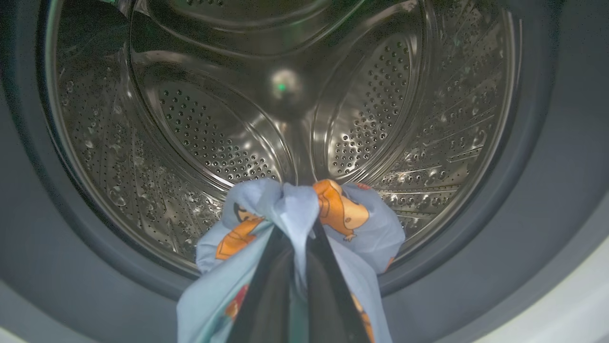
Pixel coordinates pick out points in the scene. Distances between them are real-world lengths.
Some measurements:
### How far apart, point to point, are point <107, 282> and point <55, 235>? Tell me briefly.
The 3D distance between point <107, 282> and point <55, 235> comes to 4 cm.

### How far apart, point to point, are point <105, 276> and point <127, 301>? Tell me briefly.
The straight-line distance between point <105, 276> and point <127, 301> is 2 cm.

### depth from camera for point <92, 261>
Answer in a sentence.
Relative to the camera, point <92, 261> sits at a depth of 15 cm.

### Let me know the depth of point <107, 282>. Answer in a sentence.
As far as I can tell, point <107, 282> is 15 cm from the camera.

